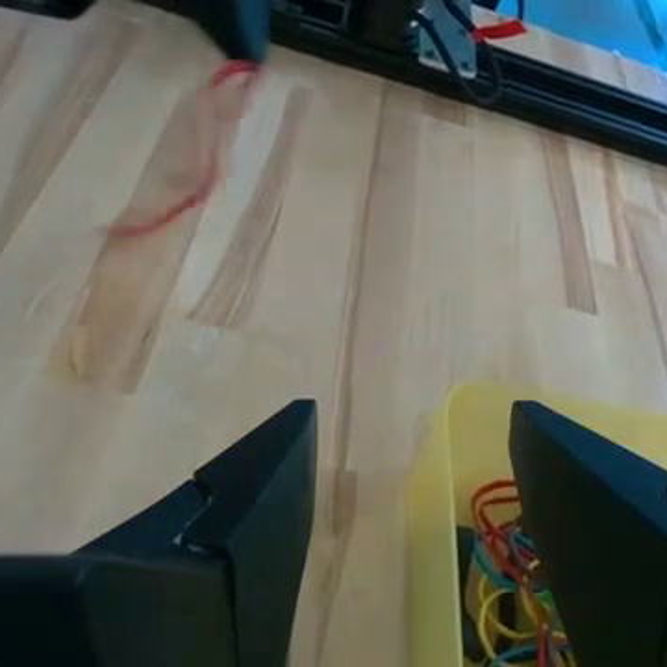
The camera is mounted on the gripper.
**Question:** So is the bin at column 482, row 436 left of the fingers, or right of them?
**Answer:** right

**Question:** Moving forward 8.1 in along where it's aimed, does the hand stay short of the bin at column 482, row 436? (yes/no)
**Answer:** no

